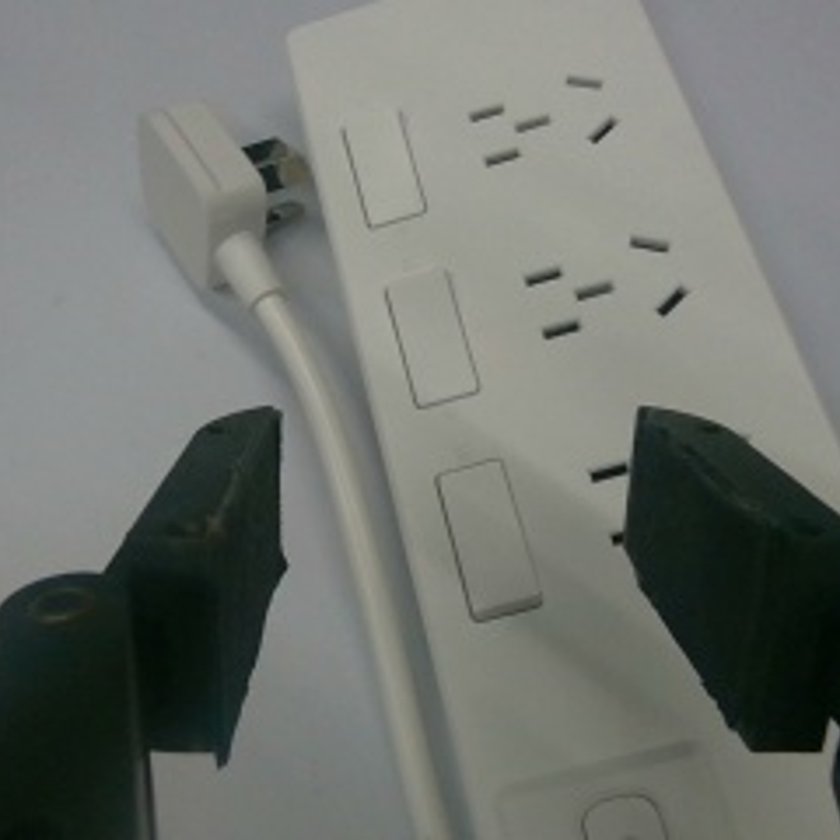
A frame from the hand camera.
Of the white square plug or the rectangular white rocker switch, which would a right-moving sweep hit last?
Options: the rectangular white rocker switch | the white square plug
the rectangular white rocker switch
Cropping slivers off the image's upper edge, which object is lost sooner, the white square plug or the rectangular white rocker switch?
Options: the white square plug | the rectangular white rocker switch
the white square plug
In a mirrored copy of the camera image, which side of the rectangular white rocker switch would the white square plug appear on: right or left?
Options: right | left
right
